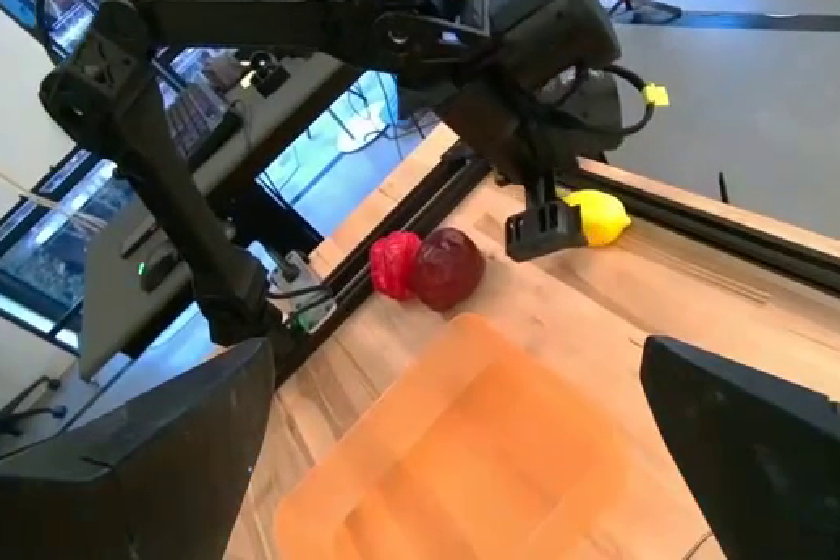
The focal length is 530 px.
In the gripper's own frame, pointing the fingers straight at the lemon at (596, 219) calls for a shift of 0.16 metres right and 0.07 metres down.
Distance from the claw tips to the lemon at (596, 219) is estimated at 0.42 metres.
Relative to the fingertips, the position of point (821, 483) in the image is lower.
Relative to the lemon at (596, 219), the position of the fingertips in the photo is lower.
